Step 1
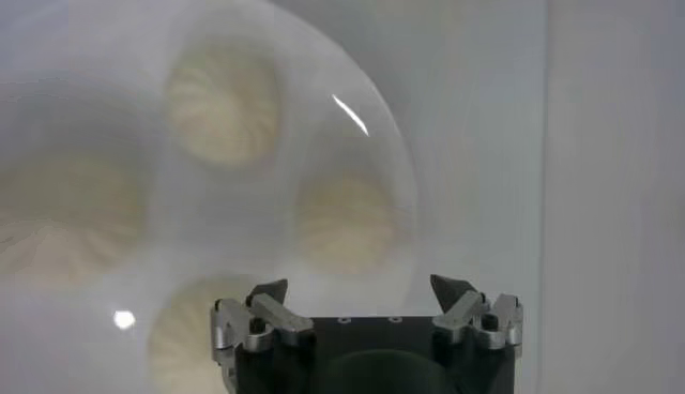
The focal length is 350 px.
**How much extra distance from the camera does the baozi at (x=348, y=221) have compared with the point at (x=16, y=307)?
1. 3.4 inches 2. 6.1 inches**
1. 3.4 inches

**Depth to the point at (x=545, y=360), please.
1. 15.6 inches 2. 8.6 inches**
1. 15.6 inches

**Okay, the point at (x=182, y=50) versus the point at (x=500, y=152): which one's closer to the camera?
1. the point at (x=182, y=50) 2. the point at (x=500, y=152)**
1. the point at (x=182, y=50)

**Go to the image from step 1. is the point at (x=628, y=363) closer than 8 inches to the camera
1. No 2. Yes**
1. No

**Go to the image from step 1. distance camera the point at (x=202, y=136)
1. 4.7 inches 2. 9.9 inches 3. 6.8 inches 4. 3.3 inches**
2. 9.9 inches

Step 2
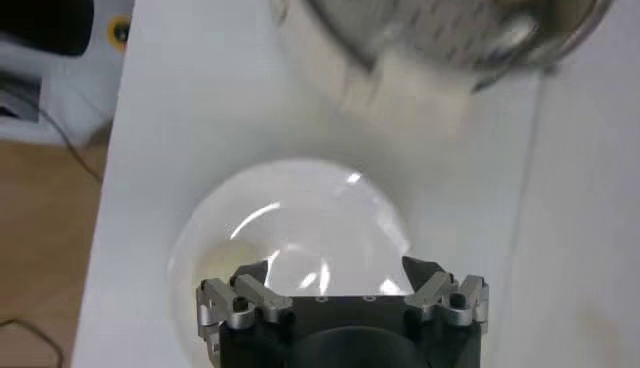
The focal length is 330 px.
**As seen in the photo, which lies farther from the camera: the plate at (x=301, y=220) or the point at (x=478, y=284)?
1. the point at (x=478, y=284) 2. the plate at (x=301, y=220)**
2. the plate at (x=301, y=220)

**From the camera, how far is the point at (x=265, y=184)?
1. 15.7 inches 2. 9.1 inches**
1. 15.7 inches

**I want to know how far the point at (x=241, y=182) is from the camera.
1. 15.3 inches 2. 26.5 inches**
1. 15.3 inches

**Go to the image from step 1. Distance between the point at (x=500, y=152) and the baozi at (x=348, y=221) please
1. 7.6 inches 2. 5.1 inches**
1. 7.6 inches

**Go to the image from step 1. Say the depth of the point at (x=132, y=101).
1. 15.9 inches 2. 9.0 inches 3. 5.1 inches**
2. 9.0 inches

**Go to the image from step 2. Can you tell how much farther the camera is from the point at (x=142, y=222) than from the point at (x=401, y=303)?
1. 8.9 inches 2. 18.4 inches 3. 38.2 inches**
1. 8.9 inches

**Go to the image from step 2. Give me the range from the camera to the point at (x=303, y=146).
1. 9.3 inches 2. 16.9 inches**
2. 16.9 inches

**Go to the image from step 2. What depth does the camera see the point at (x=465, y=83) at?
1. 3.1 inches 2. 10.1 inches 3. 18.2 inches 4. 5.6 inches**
2. 10.1 inches

